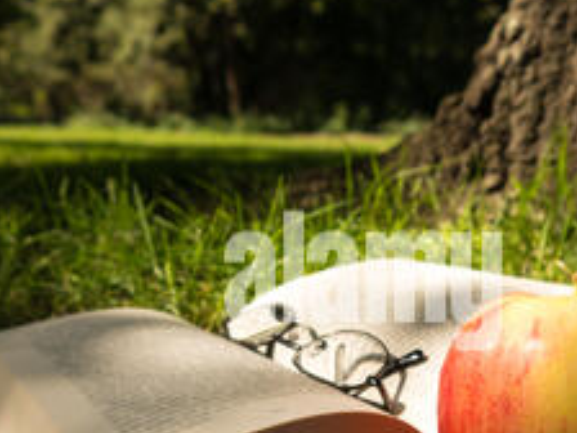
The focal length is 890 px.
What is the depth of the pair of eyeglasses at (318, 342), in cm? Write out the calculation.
Endpoints: (236, 337), (401, 411)
Actual size ≈ 7.2 cm
Apparent size = √((401 - 236)² + (411 - 337)²) = 181 px
Distance = focal length × actual size / apparent size = 890 × 7.2 / 181 = 35.4 cm
